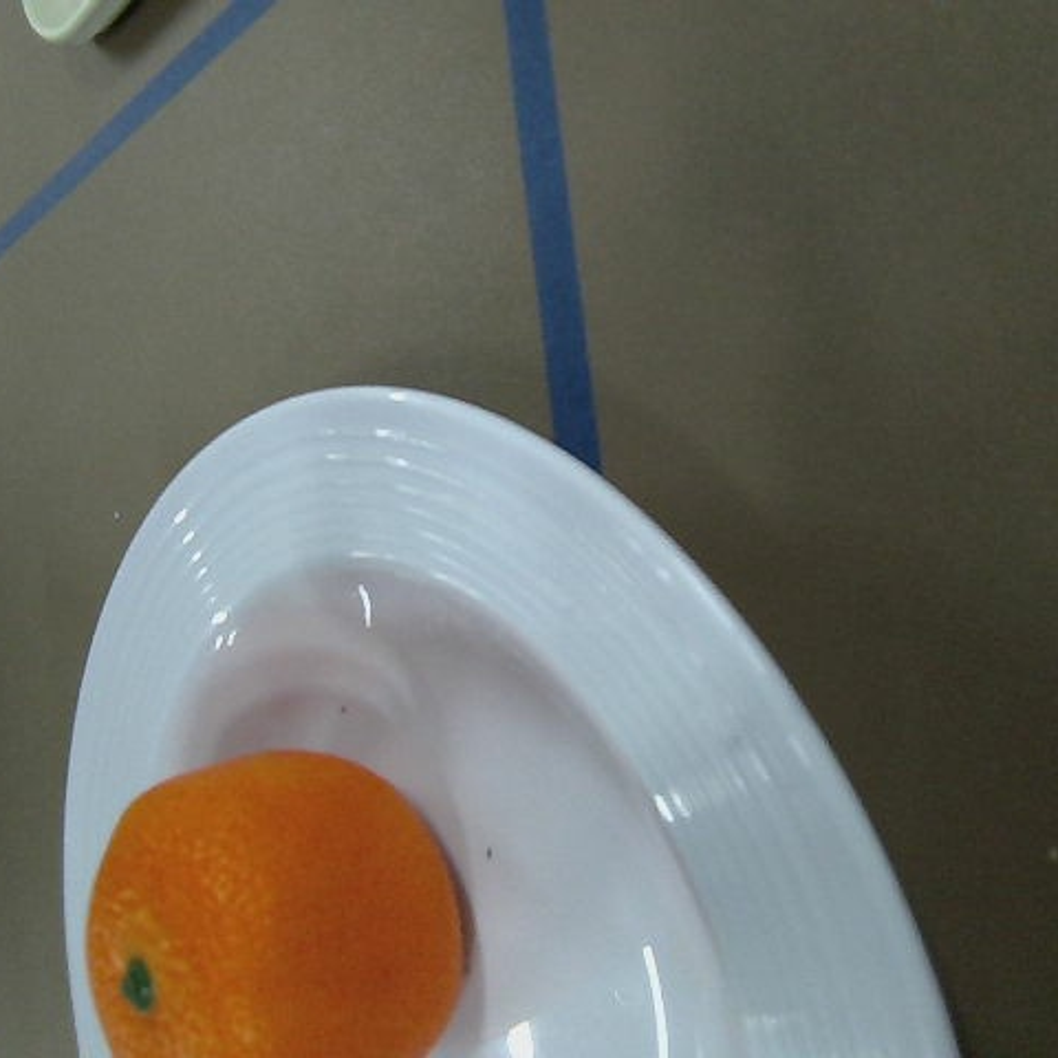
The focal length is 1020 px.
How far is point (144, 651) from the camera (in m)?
0.228
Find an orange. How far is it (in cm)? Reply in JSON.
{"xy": [276, 909], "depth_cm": 16.2}
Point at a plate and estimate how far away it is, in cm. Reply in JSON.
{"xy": [380, 578], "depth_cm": 18.1}
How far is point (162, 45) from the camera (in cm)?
28.9
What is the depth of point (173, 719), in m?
0.225
